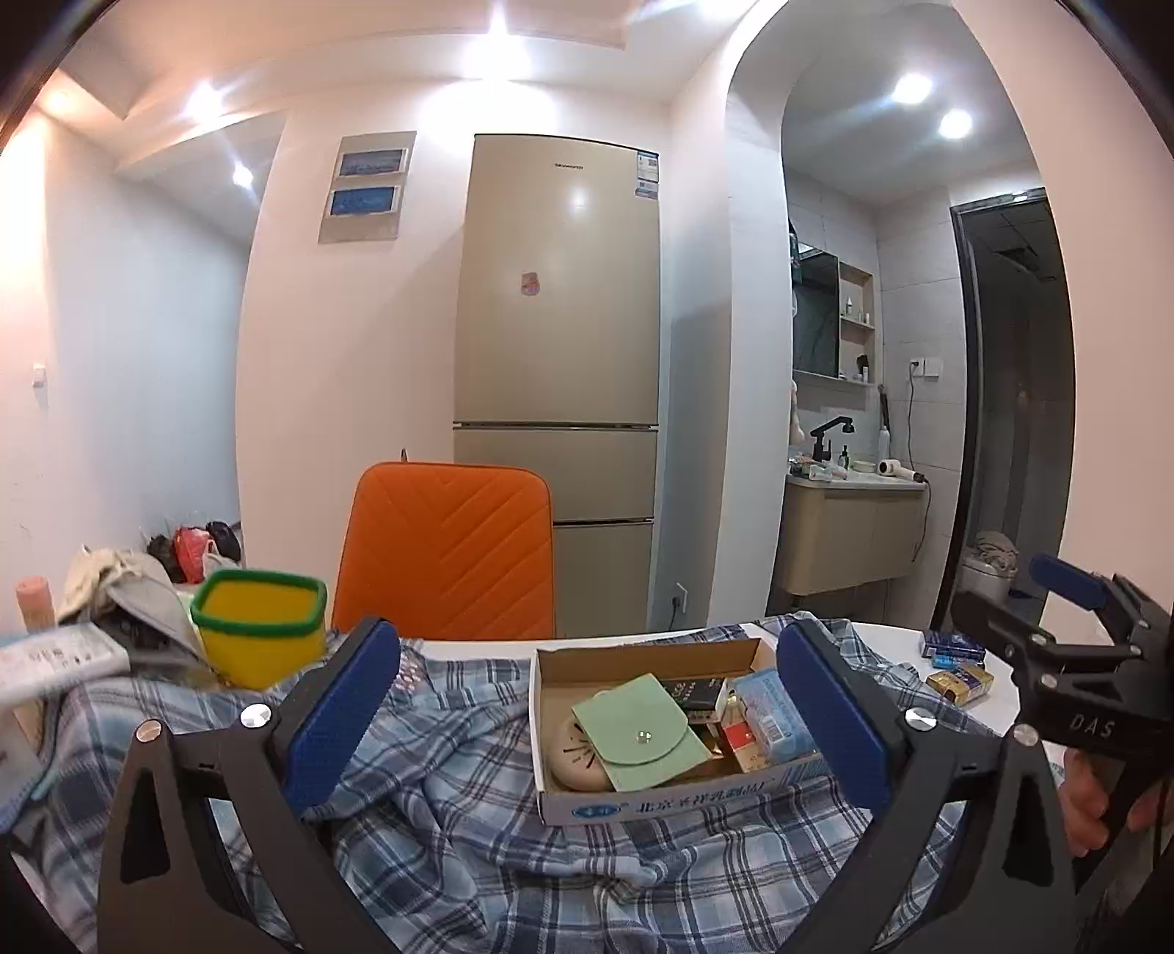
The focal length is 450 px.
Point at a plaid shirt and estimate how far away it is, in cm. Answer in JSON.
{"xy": [442, 842], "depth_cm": 19.5}
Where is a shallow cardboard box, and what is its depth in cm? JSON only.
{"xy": [564, 677], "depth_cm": 41.1}
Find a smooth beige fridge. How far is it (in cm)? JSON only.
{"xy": [560, 263], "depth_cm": 102.6}
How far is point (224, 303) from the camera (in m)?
2.319
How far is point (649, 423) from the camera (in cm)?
115.0
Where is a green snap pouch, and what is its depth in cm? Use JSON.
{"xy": [633, 723], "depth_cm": 29.4}
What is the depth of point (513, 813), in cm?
25.2
